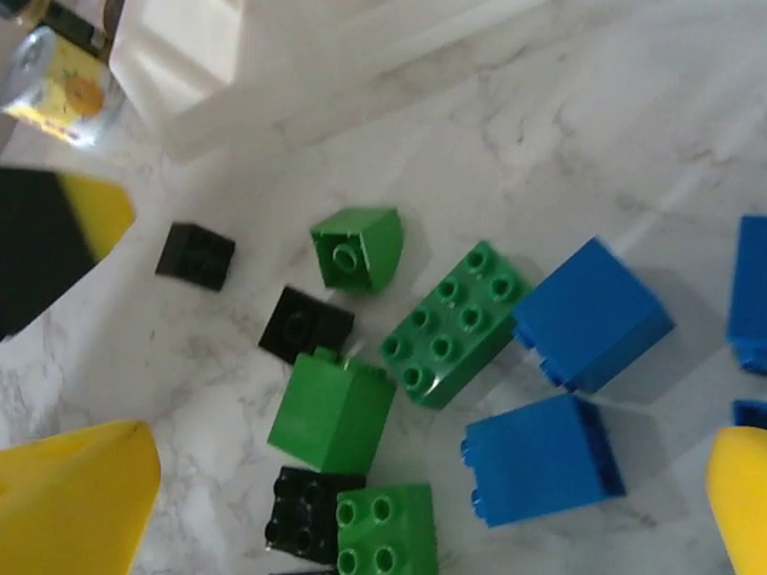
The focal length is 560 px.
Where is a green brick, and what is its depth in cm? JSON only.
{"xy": [463, 325], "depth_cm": 20.9}
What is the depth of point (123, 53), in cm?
32.1
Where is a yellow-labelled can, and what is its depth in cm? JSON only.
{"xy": [57, 90], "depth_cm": 43.2}
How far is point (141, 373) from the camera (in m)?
0.331
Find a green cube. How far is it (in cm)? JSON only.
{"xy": [387, 528], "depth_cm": 19.9}
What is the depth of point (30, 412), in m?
0.375
